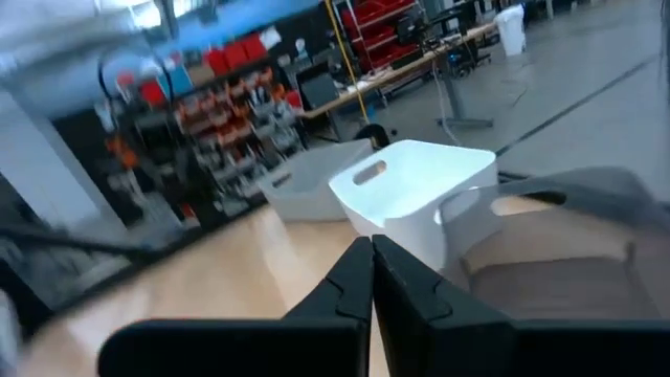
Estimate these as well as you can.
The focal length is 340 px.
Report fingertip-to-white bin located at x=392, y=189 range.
about 413 mm
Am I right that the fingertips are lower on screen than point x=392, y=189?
yes
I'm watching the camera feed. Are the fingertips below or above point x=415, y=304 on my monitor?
above
